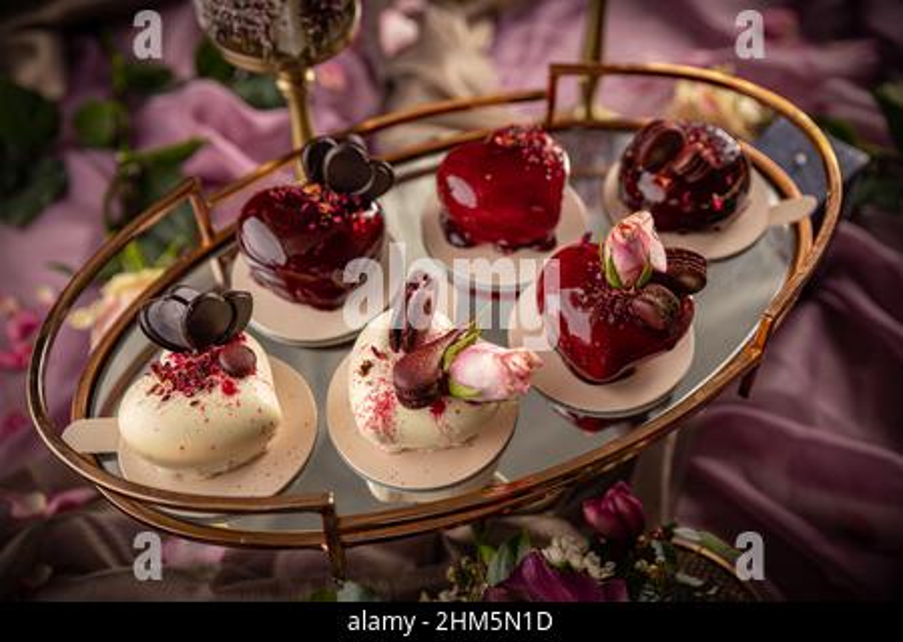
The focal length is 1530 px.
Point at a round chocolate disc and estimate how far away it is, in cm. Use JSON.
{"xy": [207, 319], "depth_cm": 60.0}
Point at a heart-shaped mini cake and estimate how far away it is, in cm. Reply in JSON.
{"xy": [430, 376], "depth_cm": 58.9}
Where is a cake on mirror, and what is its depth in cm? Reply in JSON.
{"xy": [201, 386], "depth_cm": 60.0}
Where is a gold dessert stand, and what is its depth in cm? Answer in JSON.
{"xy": [468, 502], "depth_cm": 59.4}
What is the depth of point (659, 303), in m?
0.607
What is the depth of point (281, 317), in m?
0.668
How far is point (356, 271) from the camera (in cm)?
65.8
